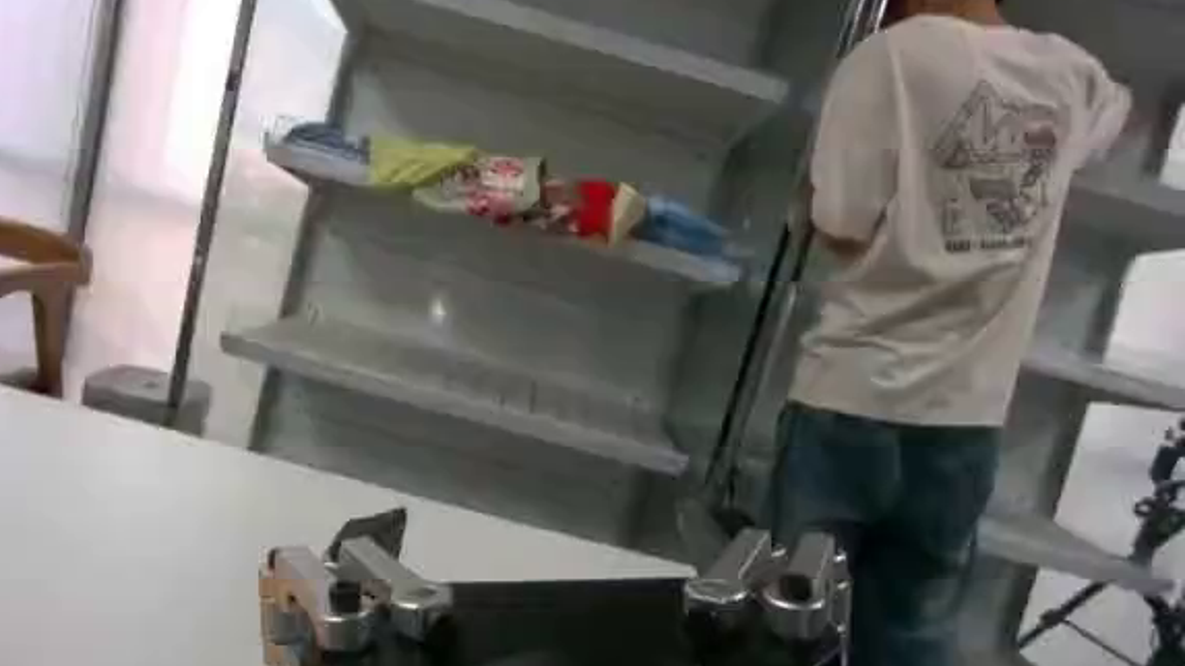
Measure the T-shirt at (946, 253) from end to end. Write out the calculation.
True size ≈ 57.9 cm
Edge pixels: (913, 422), (991, 28)
Size in pixels = √((991 − 913)² + (422 − 28)²) = 402 px
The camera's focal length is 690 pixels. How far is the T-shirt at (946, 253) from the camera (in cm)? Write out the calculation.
Distance from the camera = focal length × true size / size in pixels = 690 × 57.9 / 402 = 99.4 cm
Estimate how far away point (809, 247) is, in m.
1.132
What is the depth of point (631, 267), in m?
1.576
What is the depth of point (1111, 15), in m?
1.427
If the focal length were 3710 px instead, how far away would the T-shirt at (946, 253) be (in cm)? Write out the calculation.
Distance from the camera = focal length × true size / size in pixels = 3710 × 57.9 / 402 = 534.4 cm
